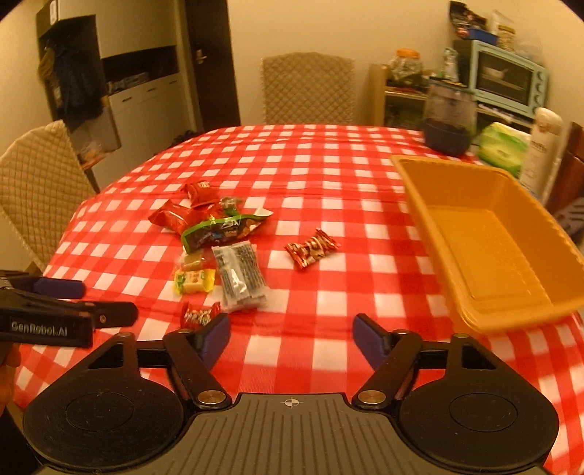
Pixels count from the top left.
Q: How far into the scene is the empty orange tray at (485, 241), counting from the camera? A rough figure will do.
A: It's 30 cm away.
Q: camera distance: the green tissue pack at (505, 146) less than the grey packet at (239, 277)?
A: no
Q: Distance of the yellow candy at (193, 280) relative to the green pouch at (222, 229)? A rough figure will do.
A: Close to 7 cm.
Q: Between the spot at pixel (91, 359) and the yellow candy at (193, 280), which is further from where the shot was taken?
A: Probably the yellow candy at (193, 280).
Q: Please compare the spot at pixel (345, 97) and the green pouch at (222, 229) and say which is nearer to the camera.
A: The green pouch at (222, 229) is closest.
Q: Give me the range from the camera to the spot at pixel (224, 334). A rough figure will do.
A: It's roughly 12 cm from the lens.
